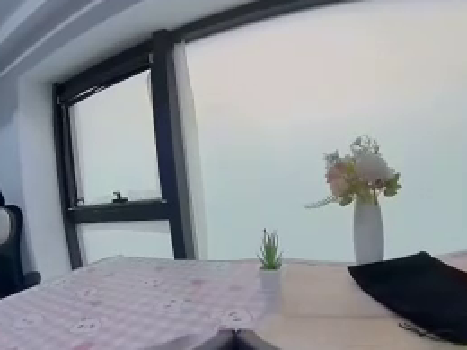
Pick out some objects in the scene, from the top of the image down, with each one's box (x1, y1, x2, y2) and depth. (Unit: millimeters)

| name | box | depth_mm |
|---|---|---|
| white flower vase | [354, 199, 384, 264] | 611 |
| small green potted plant | [257, 230, 284, 307] | 628 |
| white flower vase | [259, 269, 282, 312] | 617 |

